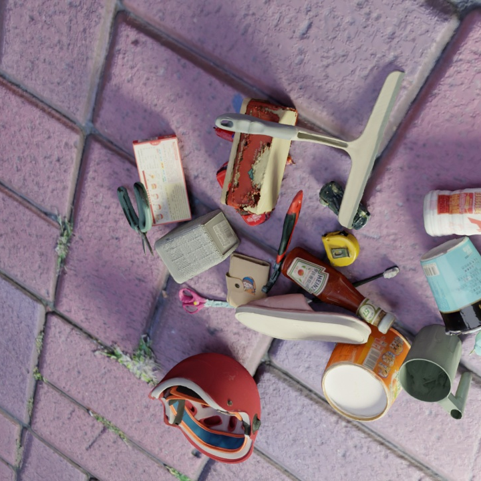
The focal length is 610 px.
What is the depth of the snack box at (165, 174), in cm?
108.6
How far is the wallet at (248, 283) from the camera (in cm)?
113.8
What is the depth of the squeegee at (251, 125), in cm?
87.9
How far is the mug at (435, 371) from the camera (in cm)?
98.5
